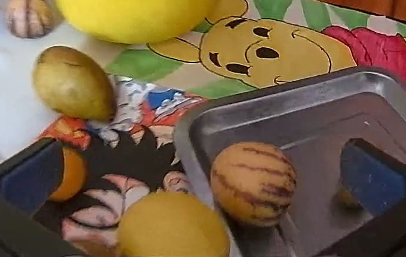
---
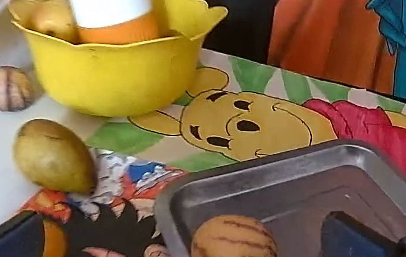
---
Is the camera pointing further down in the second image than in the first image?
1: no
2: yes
1
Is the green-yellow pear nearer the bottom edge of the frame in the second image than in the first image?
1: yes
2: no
1
